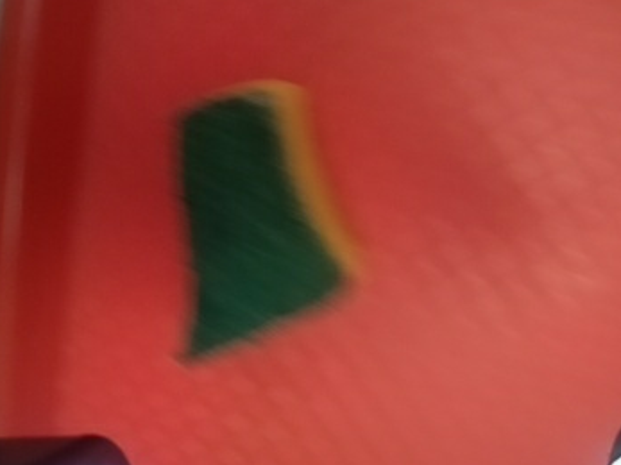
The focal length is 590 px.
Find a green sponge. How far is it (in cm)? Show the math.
Location: (272, 251)
Endpoints: (206, 101), (277, 321)
Size in the image = √((277 - 206)² + (321 - 101)²) = 231 px
Real size ≈ 5.1 cm
Depth = focal length · real size / size in the image = 590 · 5.1 / 231 = 13.0 cm
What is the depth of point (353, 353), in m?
0.171
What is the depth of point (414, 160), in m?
0.160
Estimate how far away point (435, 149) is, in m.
0.159
